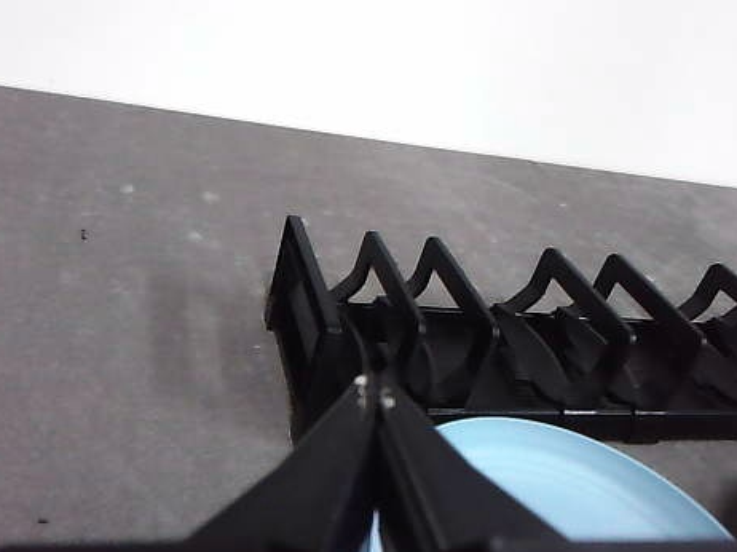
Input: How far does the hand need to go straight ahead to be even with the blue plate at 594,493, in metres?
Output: 0.203
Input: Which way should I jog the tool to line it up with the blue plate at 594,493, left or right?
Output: right
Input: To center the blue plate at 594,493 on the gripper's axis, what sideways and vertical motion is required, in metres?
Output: right: 0.117, down: 0.182
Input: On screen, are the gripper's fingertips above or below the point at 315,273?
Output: below
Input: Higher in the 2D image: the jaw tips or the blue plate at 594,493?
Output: the jaw tips
